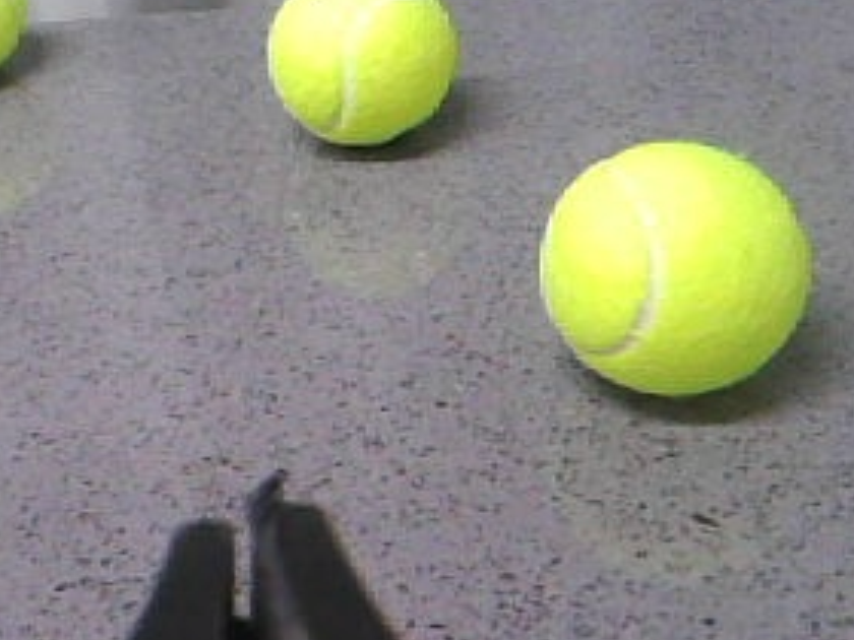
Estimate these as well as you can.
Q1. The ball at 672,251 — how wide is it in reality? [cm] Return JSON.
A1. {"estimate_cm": 6.5}

